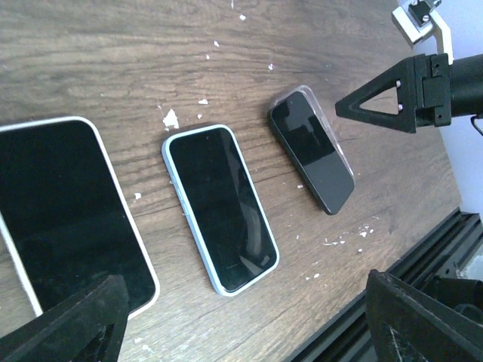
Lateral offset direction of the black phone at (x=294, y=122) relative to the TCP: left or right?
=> My answer: right.
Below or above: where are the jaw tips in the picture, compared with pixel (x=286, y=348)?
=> The jaw tips appear above pixel (x=286, y=348) in the picture.
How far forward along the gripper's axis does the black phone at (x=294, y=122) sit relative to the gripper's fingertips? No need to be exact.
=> I'd say 28 cm.
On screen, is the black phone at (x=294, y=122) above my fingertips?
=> Yes.
